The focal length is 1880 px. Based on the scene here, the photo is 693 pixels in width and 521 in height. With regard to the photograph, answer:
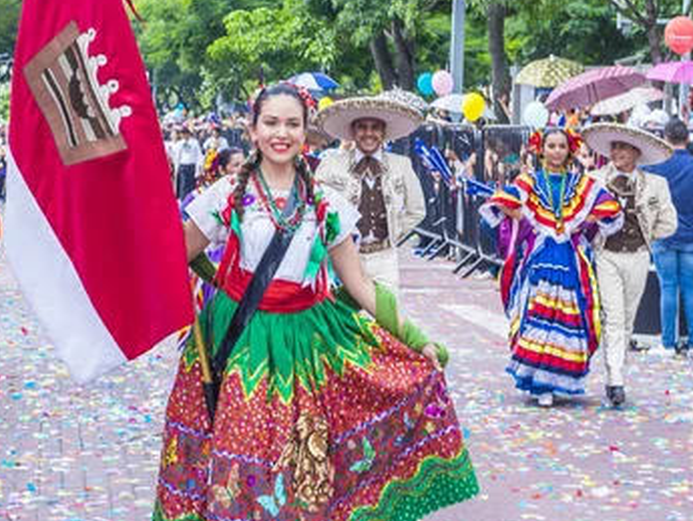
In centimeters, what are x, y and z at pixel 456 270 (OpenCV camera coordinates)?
(134, 12, 2284)

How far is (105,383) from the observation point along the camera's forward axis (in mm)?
12692

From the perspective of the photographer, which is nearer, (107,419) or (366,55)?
(107,419)

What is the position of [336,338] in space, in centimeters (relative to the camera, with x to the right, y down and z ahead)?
(-3, 25, 605)

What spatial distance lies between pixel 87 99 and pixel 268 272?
34.3 inches

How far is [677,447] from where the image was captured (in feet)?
34.0

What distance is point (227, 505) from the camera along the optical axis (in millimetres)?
5750

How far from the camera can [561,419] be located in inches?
447

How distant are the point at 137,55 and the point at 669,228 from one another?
324 inches

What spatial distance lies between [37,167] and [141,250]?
39 centimetres

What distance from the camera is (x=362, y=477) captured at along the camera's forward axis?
19.7 ft

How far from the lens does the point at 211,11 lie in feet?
188

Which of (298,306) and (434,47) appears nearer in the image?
(298,306)

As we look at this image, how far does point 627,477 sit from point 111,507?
2675 mm

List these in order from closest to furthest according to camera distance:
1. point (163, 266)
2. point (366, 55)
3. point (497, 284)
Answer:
point (163, 266) < point (497, 284) < point (366, 55)

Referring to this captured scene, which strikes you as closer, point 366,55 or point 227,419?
point 227,419

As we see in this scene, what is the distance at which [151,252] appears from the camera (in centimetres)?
560

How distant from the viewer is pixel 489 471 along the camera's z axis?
954 centimetres

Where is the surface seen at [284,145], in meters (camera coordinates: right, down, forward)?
(-0.20, -0.37, 6.08)

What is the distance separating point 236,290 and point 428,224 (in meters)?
20.1

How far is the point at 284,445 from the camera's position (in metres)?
5.79

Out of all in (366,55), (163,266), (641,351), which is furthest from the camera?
(366,55)

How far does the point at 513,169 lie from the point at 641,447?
11031 mm
